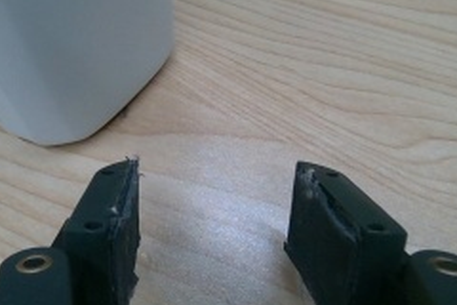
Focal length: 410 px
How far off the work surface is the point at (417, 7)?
0mm
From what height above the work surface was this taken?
108mm
